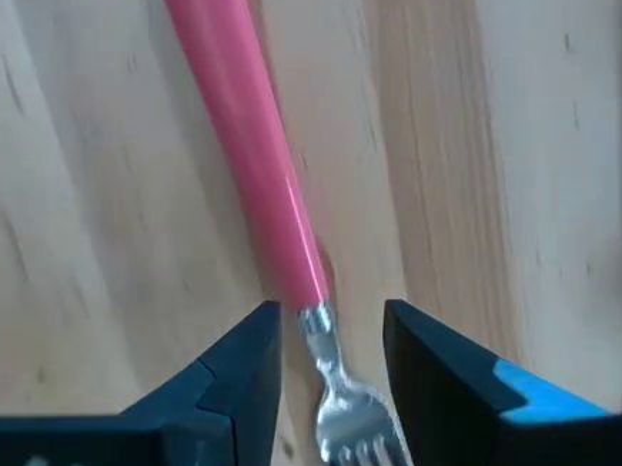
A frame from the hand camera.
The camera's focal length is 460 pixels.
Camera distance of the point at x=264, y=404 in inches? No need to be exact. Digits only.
3

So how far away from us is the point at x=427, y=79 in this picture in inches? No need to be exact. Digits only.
5

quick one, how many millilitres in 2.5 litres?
2500 ml

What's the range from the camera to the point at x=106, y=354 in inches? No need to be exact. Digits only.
6

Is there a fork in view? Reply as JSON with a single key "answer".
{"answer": "yes"}

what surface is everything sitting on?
It's a light-coloured wooden surface with visible grain.

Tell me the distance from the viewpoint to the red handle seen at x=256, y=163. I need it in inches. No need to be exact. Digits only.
5

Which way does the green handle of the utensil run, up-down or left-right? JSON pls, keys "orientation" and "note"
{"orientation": "mostly up-down, slightly tilted", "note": "the handle is pink, not green"}

